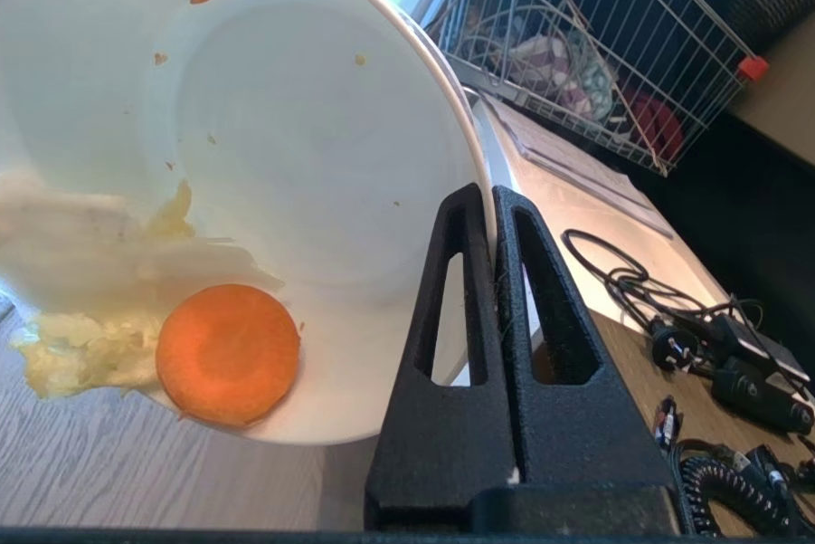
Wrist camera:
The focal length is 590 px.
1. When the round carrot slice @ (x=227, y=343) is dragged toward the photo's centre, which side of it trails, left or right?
left
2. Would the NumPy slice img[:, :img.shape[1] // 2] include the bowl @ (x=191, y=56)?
yes
